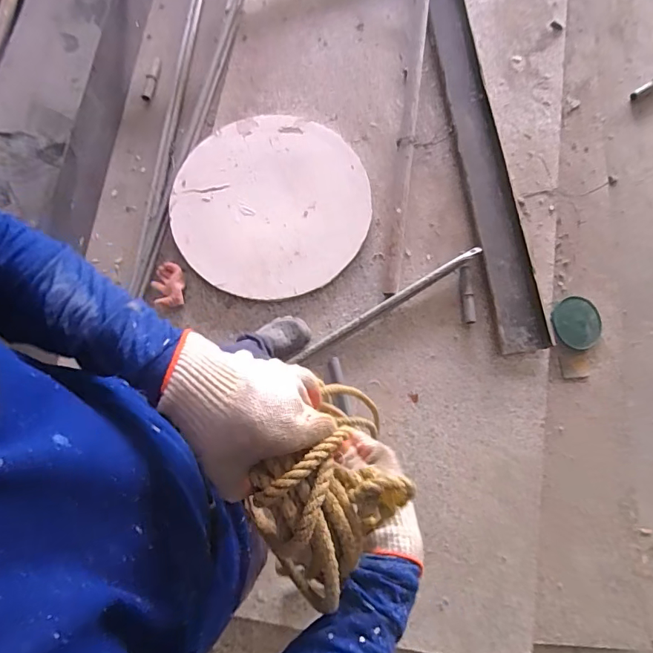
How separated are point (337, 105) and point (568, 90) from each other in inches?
34.36

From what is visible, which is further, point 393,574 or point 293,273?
point 293,273

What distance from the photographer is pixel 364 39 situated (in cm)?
170.4

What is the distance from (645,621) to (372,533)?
1397 mm

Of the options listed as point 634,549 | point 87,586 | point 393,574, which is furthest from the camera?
point 634,549

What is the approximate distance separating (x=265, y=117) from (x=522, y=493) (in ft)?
4.936

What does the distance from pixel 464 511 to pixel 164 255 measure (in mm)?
1276

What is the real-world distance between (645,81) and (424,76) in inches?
36.15

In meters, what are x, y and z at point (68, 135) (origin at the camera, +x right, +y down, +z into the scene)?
(-0.845, -0.626, 1.442)

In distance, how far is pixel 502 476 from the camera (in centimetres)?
132.7

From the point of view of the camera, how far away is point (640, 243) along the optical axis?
1604 millimetres

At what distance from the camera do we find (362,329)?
141.2 cm

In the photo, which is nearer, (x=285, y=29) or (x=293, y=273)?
(x=293, y=273)

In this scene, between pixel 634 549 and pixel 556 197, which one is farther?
pixel 556 197

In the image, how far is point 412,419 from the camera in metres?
1.356

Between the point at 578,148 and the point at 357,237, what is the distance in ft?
2.976

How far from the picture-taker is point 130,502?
299mm

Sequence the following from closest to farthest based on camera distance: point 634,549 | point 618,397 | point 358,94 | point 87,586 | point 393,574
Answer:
1. point 87,586
2. point 393,574
3. point 634,549
4. point 618,397
5. point 358,94

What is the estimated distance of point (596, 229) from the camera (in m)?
1.559

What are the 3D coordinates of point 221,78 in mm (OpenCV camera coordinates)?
(-408, -963, 1710)

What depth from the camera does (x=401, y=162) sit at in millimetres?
1497

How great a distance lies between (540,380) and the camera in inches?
55.24

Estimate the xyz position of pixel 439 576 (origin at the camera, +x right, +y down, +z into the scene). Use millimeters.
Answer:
(324, 719, 1264)
